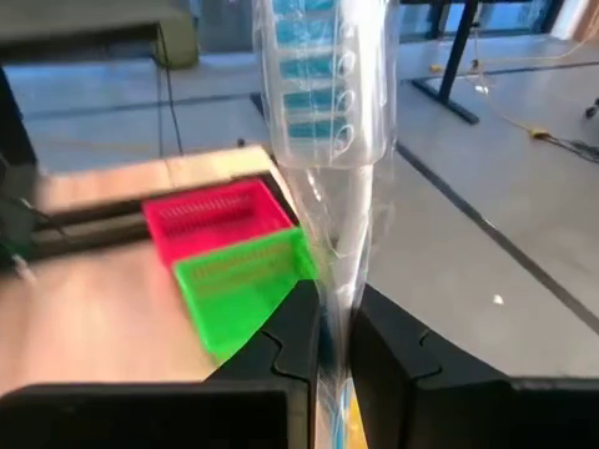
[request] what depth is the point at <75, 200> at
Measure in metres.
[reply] 0.561
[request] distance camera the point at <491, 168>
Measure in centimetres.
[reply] 236.6
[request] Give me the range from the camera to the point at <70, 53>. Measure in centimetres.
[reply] 73.9
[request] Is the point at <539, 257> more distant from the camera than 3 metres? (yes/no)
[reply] No.
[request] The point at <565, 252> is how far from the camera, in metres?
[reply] 1.852
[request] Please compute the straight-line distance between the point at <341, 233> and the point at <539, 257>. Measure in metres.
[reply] 2.034
